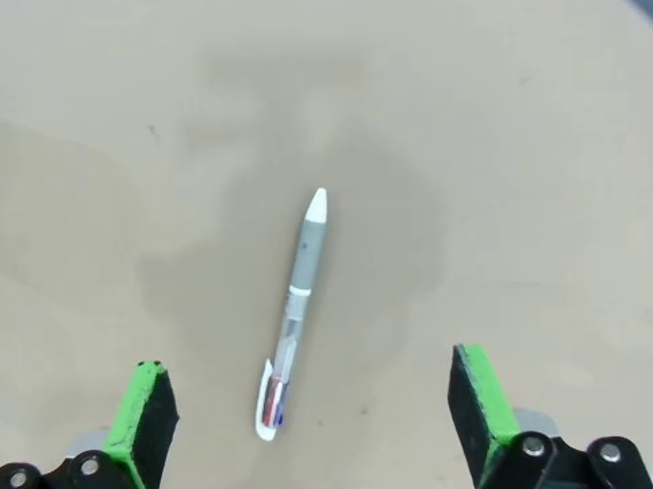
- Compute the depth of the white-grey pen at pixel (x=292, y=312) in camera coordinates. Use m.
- That's 0.253 m.
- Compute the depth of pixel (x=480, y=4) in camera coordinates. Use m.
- That's 0.236 m.
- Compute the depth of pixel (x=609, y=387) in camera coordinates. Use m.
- That's 0.305 m.
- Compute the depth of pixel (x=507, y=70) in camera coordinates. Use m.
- That's 0.245 m.
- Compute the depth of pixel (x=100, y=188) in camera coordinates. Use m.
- That's 0.228 m.
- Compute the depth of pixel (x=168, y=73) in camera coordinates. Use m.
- That's 0.222 m.
